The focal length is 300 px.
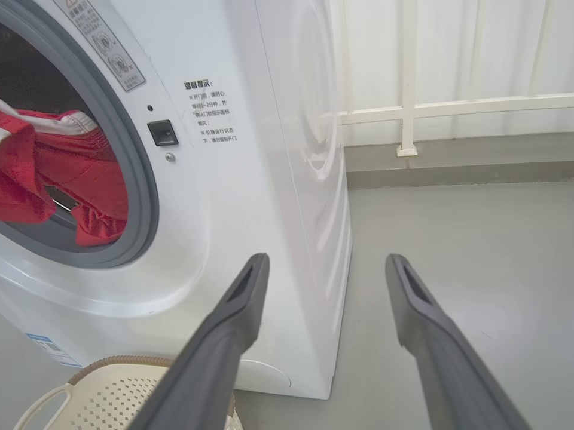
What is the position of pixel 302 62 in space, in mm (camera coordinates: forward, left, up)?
(362, -18, 181)

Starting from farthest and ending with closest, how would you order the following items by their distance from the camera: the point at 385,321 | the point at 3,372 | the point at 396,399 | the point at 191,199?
the point at 3,372 > the point at 385,321 > the point at 396,399 > the point at 191,199

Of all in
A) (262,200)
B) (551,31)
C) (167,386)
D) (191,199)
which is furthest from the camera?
(551,31)

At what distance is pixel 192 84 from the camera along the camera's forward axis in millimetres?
236

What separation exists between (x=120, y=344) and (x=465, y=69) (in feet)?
4.223

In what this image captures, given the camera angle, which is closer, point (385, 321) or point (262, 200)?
point (262, 200)

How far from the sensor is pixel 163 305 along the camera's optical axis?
42.2 cm

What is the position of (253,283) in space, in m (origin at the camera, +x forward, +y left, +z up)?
(0.092, 0.010, -0.021)

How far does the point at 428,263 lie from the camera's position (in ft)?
2.415

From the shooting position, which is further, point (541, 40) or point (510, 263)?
point (541, 40)

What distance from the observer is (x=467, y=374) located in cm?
5.7

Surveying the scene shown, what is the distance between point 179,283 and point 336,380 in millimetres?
344

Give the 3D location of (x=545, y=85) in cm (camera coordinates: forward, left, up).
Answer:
(95.5, -90.6, 46.3)

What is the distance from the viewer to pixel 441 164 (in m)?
1.040

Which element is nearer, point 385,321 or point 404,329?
point 404,329

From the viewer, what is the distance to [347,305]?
0.671 meters

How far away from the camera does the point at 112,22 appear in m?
0.244

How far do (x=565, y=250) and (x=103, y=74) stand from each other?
972 mm

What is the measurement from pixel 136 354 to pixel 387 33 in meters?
1.186

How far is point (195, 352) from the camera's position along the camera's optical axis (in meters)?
0.069

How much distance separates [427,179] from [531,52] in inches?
21.04

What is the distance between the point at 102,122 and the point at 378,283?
0.632 metres

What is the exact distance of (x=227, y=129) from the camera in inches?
9.73
